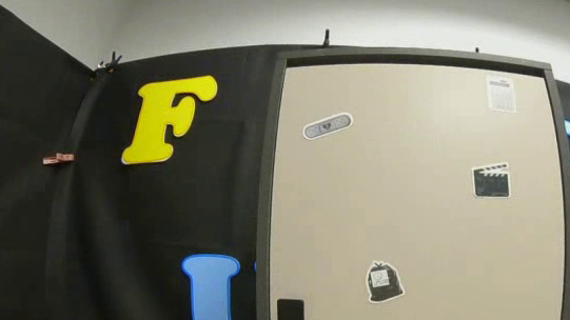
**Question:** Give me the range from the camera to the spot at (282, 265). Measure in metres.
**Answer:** 0.377 metres.

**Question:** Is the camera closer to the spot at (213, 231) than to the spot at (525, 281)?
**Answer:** No.

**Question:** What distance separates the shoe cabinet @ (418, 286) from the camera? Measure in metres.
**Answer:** 0.322 metres.

